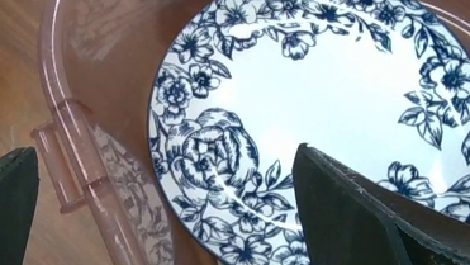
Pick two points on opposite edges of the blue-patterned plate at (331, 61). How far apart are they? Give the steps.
Real span ~ 21.4 cm
Edges: (165, 192), (462, 48)
Span in the image = sqrt((462 - 165)**2 + (192 - 48)**2) = 330 px
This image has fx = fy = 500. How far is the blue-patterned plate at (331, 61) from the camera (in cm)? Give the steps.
Distance from the camera = focal length * real span / span in the image = 500 * 21.4 / 330 = 32.4 cm
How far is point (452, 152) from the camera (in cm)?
31.0
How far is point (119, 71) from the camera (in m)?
0.322
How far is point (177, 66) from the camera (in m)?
0.356
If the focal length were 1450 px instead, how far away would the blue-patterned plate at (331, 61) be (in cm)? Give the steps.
Distance from the camera = focal length * real span / span in the image = 1450 * 21.4 / 330 = 94.0 cm
